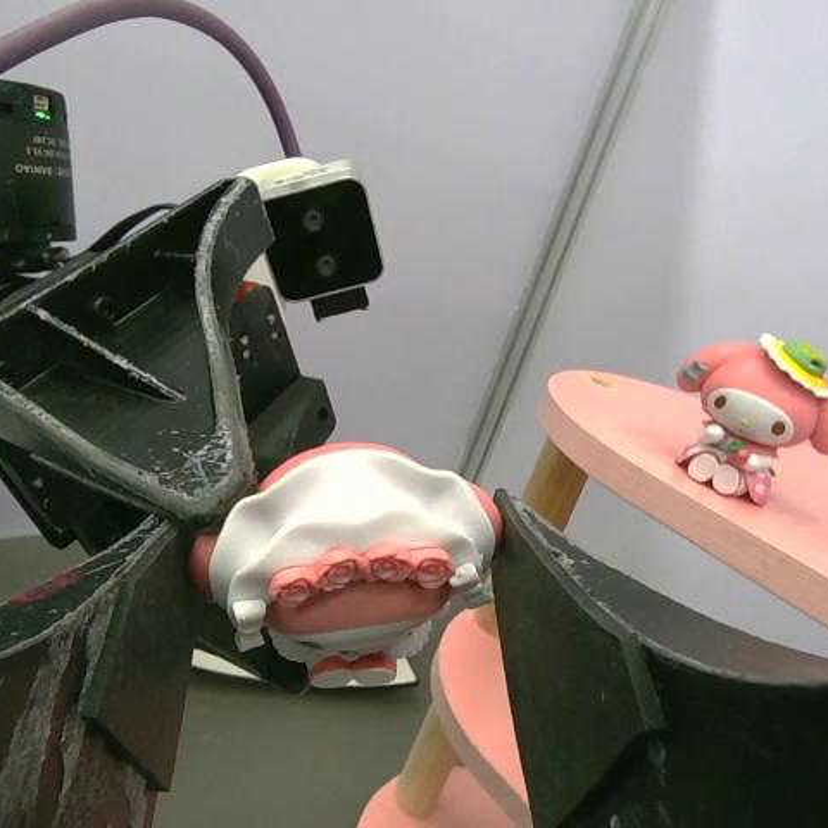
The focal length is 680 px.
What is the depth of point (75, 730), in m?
0.077
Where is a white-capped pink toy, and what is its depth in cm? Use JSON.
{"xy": [356, 544], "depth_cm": 10.9}
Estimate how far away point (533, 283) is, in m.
0.935
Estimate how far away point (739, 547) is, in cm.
23.2
